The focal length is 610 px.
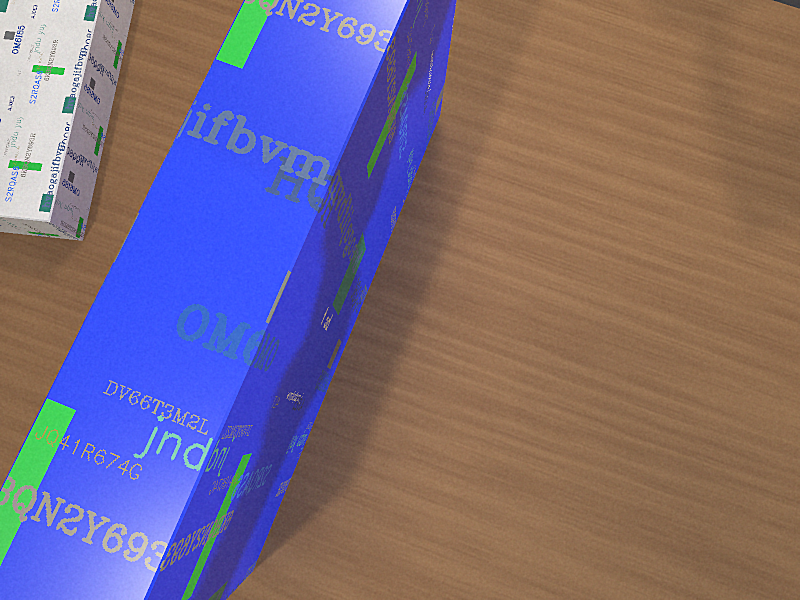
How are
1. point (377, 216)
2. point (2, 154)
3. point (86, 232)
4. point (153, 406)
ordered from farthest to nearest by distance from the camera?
point (86, 232) > point (2, 154) > point (377, 216) > point (153, 406)

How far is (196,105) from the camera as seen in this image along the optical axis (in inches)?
7.67

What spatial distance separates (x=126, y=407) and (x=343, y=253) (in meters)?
0.11

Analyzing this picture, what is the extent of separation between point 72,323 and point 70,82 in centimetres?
14.7

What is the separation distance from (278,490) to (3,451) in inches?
6.93

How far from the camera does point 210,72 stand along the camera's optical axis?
19.7 cm

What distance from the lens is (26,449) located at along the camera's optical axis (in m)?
0.17

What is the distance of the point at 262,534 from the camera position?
0.34m

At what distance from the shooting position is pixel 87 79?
37.6 cm

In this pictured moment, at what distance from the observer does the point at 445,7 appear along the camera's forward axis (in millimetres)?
274

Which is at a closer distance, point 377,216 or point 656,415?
point 377,216

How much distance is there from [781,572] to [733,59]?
331 mm

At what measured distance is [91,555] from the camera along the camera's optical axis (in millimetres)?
169

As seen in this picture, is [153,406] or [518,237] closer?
[153,406]

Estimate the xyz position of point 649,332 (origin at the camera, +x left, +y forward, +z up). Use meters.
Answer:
(-0.157, 0.381, -0.020)

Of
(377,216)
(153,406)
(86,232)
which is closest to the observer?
(153,406)

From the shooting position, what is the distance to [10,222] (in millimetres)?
364

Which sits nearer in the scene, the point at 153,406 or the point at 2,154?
the point at 153,406

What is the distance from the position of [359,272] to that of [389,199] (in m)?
0.04

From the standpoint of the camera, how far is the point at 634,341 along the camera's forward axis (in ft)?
1.25

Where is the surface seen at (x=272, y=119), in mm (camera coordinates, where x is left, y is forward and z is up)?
(41, 194, 58)

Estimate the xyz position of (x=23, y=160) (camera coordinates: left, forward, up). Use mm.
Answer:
(223, 360, 83)

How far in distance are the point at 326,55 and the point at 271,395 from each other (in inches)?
4.73
